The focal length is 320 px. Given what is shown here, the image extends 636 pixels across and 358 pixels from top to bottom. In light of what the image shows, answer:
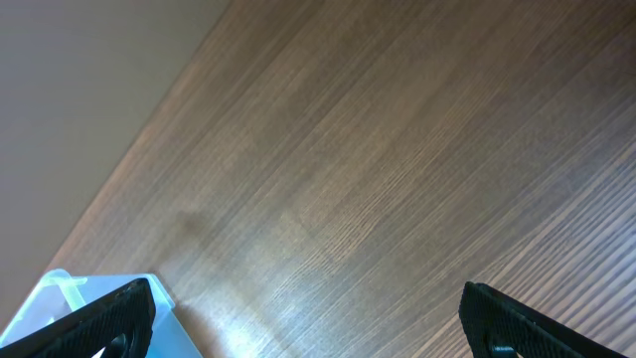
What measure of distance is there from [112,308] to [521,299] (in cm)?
35.4

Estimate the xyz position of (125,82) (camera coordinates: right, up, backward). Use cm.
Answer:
(-27.4, 13.9, -46.3)

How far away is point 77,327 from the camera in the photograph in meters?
0.06

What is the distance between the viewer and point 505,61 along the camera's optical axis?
13.53 inches

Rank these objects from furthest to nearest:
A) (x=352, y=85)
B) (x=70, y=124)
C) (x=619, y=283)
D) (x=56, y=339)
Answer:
1. (x=70, y=124)
2. (x=352, y=85)
3. (x=619, y=283)
4. (x=56, y=339)

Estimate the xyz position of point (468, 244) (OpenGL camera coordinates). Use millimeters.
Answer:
(159, -69, -334)

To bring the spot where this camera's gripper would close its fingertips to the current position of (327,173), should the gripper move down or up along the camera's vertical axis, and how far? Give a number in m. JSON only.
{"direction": "up", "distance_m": 0.040}

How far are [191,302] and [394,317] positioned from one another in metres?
0.28

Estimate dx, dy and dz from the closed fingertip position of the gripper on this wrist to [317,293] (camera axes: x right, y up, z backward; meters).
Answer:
(0.003, -0.103, -0.289)

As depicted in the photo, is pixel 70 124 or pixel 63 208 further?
pixel 63 208

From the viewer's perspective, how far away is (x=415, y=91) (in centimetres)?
37.4

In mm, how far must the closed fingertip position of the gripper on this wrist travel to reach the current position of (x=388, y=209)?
285

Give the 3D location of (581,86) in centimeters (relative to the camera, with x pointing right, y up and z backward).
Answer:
(26.4, 9.1, -31.6)

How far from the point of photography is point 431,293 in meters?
0.34

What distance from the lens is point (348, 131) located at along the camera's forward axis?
397 mm

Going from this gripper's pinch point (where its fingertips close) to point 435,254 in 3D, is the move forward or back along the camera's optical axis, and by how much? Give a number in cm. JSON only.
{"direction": "forward", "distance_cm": 24.9}

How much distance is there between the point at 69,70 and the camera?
0.40 meters

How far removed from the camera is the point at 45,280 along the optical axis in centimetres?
36.8

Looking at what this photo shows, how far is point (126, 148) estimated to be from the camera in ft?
1.74

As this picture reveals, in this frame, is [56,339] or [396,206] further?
[396,206]

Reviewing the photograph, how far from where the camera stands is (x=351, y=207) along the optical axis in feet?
1.26

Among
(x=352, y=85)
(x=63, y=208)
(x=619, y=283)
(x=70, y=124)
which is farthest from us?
(x=63, y=208)

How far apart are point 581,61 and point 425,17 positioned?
0.17 m

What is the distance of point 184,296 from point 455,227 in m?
0.37

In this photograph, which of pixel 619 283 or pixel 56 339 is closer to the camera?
pixel 56 339

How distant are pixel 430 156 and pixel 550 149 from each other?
11.3 cm

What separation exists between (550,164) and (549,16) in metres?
0.16
